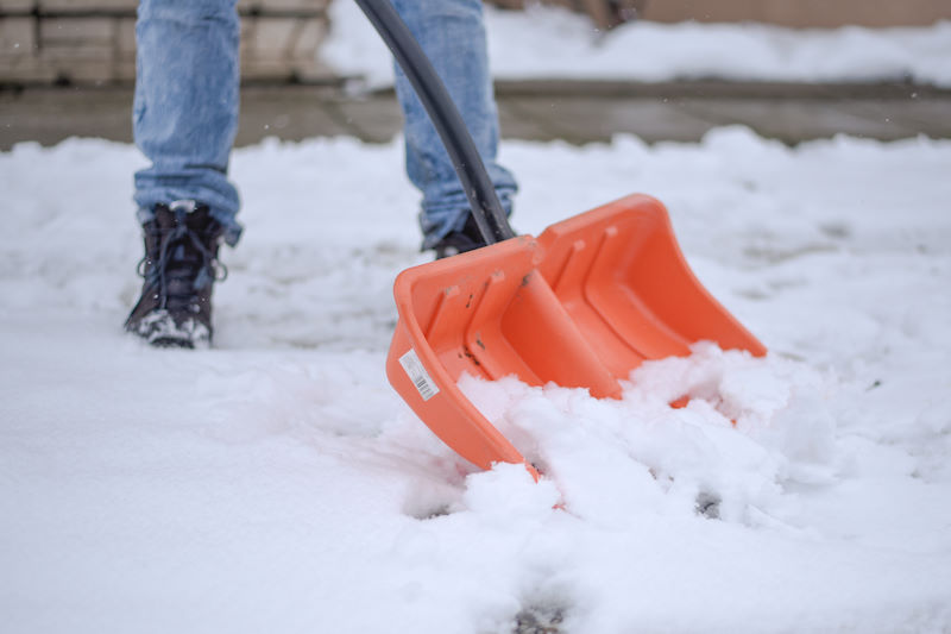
please estimate depth for the black boot seen at (177, 276)
Answer: 5.7 ft.
How far off is the black boot seen at (177, 276) from the orange plastic blade seen at (550, 317)?
Answer: 1.7 ft.
Tell me if the spot at (502, 526) is farther away than the spot at (206, 169).
Answer: No.
Given 10 ft, is the orange plastic blade seen at (550, 317) nearer the camera than that?
Answer: Yes.
Can you tell how far the spot at (214, 6) is from the camera?
Answer: 5.7 ft.
Distance from camera to the spot at (671, 434): does it exceed 3 ft?
Answer: Yes.
Say how far the spot at (214, 6) is from the spot at (671, 434).
Answer: 2.7 ft.
